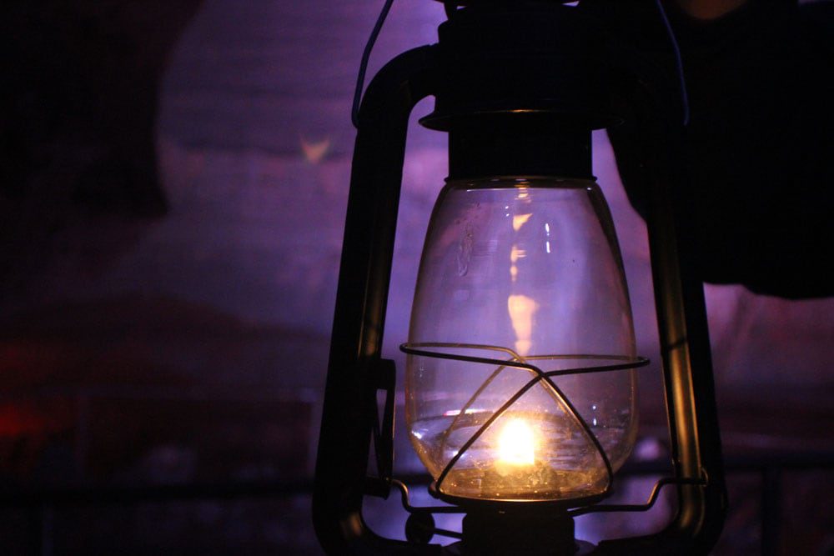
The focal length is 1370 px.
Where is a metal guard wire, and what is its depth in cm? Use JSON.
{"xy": [525, 388], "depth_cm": 51.4}
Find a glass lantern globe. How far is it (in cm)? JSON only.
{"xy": [521, 343], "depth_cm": 55.6}
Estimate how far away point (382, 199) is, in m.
0.533
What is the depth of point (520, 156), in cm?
51.8
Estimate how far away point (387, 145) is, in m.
0.531
